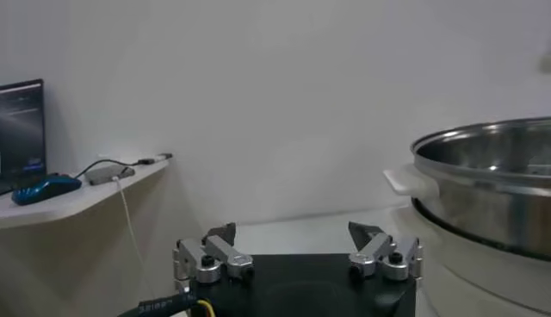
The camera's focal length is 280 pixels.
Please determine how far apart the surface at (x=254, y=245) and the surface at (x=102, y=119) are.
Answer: 50.1 centimetres
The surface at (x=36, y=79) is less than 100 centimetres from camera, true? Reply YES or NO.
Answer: YES
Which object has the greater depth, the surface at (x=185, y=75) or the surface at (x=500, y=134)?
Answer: The surface at (x=185, y=75)
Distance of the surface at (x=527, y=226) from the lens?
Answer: 23.6 centimetres
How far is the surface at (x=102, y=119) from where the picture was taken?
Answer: 71.5 centimetres
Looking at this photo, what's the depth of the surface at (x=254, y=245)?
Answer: 63.7 centimetres
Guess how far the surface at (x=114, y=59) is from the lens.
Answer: 67.8 centimetres
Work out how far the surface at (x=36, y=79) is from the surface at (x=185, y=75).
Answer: 38.4 centimetres
